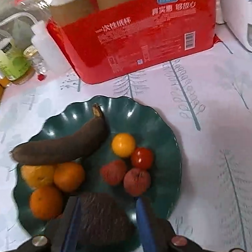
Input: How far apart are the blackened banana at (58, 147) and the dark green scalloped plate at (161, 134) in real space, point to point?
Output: 13.0 centimetres.
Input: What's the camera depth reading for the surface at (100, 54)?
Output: 31.2 centimetres.
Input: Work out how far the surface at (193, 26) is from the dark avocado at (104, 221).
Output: 32.1 centimetres.
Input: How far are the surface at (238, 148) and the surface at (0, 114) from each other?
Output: 48.7 centimetres.
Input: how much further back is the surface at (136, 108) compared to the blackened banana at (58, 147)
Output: 5.3 centimetres.
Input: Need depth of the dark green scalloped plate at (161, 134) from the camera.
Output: 25.7 centimetres.
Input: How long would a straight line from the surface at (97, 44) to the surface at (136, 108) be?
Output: 11.6 centimetres.
